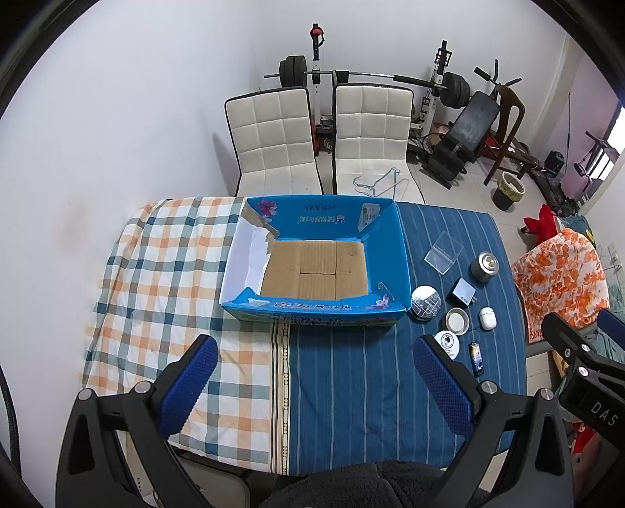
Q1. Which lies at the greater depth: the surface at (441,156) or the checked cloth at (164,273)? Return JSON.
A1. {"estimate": "surface at (441,156)"}

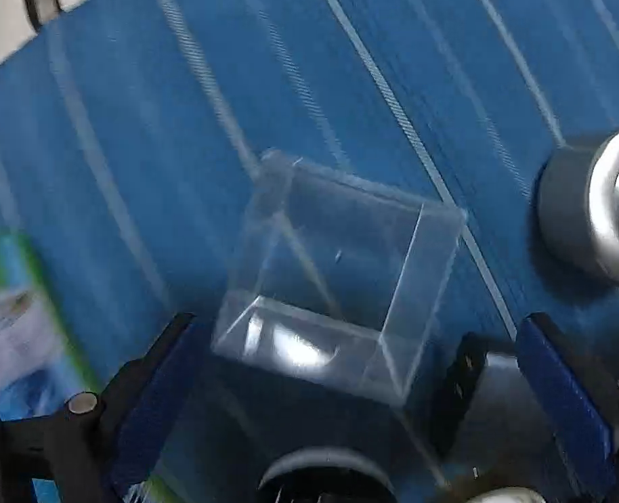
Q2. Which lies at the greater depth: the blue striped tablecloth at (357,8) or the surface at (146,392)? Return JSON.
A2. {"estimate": "blue striped tablecloth at (357,8)"}

